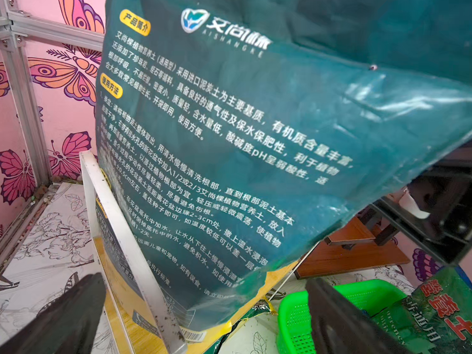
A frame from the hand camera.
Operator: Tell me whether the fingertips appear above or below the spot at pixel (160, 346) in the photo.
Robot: above
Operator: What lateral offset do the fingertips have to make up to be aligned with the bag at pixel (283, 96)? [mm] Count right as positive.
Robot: 33
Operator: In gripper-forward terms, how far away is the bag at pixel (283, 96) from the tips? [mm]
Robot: 31
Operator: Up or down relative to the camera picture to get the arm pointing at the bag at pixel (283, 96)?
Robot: up
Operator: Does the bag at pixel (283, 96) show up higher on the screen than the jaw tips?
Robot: yes
